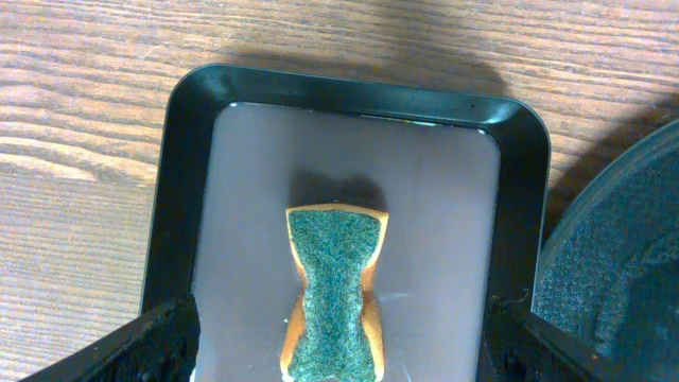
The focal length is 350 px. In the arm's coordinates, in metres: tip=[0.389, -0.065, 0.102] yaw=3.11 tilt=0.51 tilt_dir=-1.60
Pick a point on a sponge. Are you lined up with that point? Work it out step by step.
Sponge: at (333, 349)
Spot straight below the gripper: (341, 267)
Gap right in the picture: about -0.004 m
Gap up in the picture: about -0.040 m
Picture right, in the arm's axes = (cos(yaw), sin(yaw)) = (cos(3.11), sin(3.11)) = (-1.000, 0.032)
Picture up, in the arm's axes = (-sin(yaw), cos(yaw)) = (-0.032, -1.000)
Move = gap right * picture right + gap up * picture up = -0.004 * (-1.000, 0.032) + (-0.040) * (-0.032, -1.000) = (0.005, 0.040) m
New position = tip + move = (0.389, -0.065) + (0.005, 0.040) = (0.394, -0.025) m
Length of the move = sqrt(0.005^2 + 0.040^2) = 0.040 m
Lined up (within 0.02 m)? 0.040 >= 0.02, so no
